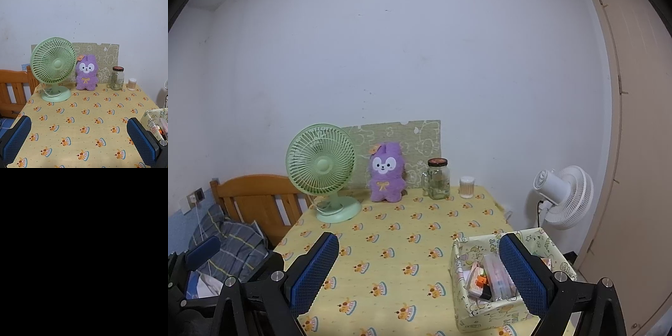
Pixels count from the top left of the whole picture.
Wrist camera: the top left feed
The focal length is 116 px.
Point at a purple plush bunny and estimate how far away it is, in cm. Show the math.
Location: (86, 73)
Endpoints: (86, 54), (87, 90)
Size in pixels = sqrt((87 - 86)^2 + (90 - 54)^2) = 36 px
Actual size: about 22.6 cm
Depth = focal length * actual size / size in pixels = 116 * 22.6 / 36 = 72.8 cm
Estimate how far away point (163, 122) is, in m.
0.291
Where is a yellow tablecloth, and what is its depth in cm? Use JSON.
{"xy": [77, 121], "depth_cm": 45.4}
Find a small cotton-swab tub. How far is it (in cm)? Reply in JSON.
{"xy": [132, 84], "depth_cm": 68.9}
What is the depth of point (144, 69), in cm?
76.9
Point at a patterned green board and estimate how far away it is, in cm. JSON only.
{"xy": [107, 54], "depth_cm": 74.1}
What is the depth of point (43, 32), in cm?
68.1
